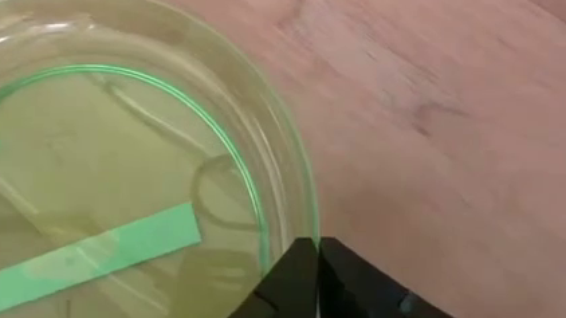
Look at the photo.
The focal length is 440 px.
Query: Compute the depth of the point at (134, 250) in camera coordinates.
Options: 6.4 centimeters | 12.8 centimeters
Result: 12.8 centimeters
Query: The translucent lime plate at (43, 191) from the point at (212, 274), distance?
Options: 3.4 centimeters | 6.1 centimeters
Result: 6.1 centimeters
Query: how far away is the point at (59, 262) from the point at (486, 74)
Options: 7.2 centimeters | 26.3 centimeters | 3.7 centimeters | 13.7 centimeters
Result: 13.7 centimeters
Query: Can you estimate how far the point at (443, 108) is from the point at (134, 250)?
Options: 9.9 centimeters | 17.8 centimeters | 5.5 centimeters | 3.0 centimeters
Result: 9.9 centimeters
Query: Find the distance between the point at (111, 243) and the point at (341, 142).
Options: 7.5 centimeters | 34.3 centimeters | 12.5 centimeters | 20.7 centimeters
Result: 7.5 centimeters
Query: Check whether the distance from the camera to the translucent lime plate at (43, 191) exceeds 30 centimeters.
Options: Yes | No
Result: No
